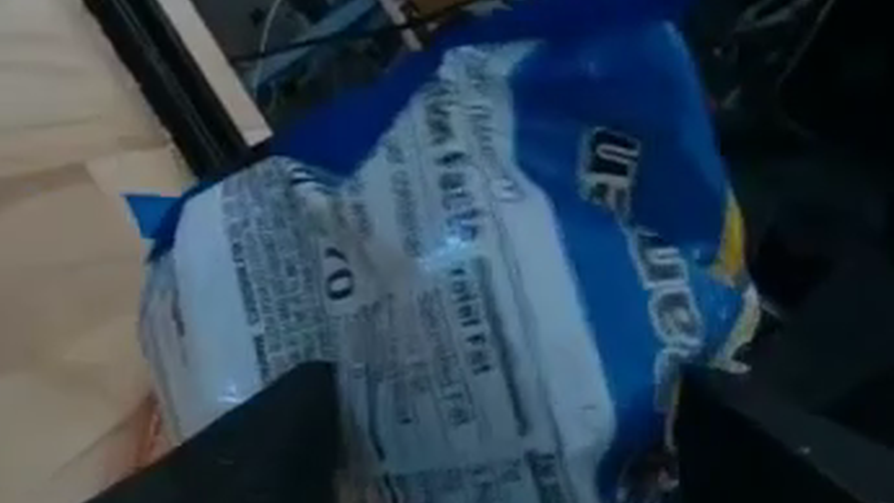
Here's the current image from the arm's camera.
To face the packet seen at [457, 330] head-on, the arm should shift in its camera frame up.
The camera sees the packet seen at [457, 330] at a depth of 10 centimetres.
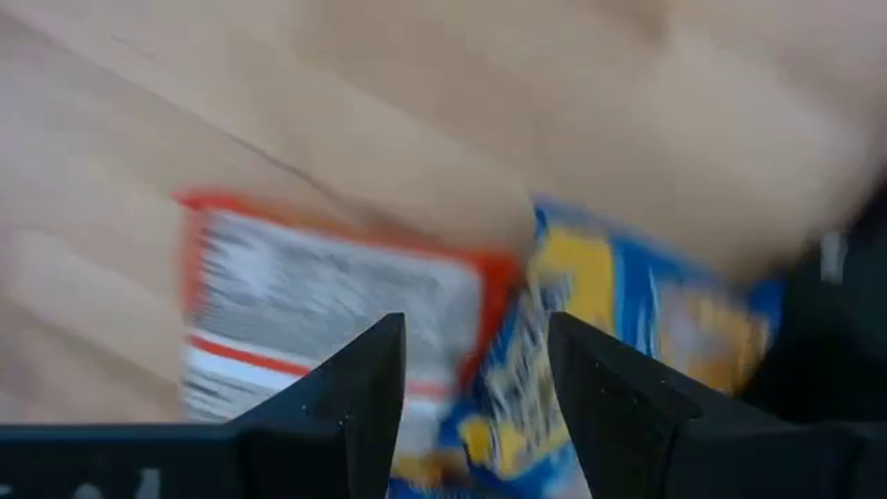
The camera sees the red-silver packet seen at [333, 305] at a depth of 19 centimetres.
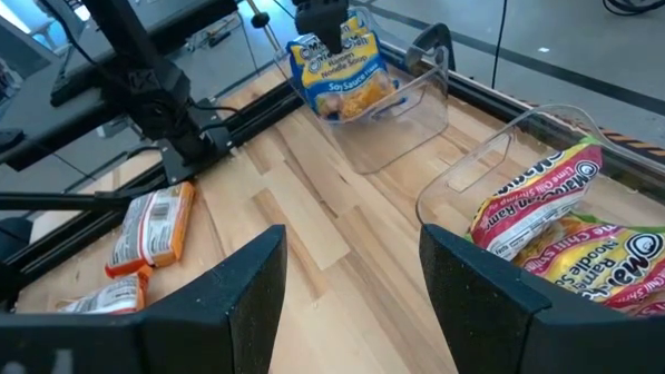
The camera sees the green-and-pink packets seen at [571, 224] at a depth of 30 centimetres.
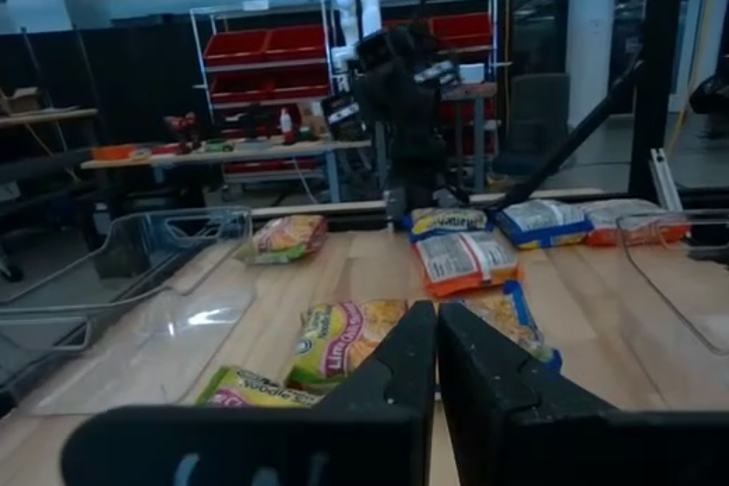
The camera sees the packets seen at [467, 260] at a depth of 54 centimetres.
